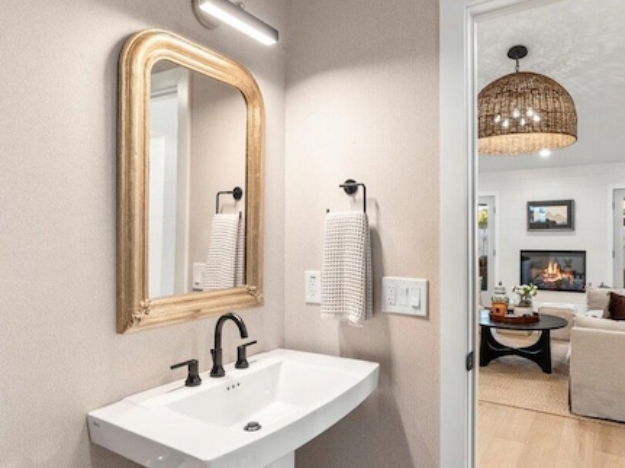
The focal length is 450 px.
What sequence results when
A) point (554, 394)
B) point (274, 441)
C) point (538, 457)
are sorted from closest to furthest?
point (274, 441)
point (538, 457)
point (554, 394)

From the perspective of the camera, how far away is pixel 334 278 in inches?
63.8

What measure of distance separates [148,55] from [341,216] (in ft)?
2.59

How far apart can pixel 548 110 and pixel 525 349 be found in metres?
2.40

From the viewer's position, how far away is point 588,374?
2986 mm

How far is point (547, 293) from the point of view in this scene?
7.21m

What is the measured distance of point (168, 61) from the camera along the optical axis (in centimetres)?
143

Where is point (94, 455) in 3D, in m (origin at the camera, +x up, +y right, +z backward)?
(-0.60, -0.58, -1.24)

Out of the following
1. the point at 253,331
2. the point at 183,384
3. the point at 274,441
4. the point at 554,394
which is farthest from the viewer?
the point at 554,394

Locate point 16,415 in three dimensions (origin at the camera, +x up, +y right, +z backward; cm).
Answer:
(-43, -69, -109)

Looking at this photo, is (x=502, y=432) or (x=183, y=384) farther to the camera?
(x=502, y=432)

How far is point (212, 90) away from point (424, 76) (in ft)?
2.39

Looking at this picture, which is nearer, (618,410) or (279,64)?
(279,64)

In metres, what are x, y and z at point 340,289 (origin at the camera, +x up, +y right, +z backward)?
(-0.20, 0.10, -1.61)

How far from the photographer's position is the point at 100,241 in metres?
1.26

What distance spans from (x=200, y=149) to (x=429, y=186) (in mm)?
794

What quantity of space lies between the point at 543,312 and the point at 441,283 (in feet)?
13.1

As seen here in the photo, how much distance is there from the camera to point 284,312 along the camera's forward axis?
1.88 m

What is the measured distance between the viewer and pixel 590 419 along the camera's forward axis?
299 centimetres

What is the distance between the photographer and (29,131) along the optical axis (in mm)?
1131

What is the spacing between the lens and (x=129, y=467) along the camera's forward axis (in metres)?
1.33

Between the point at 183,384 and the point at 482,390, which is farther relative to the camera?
the point at 482,390

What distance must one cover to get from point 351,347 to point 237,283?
495 mm
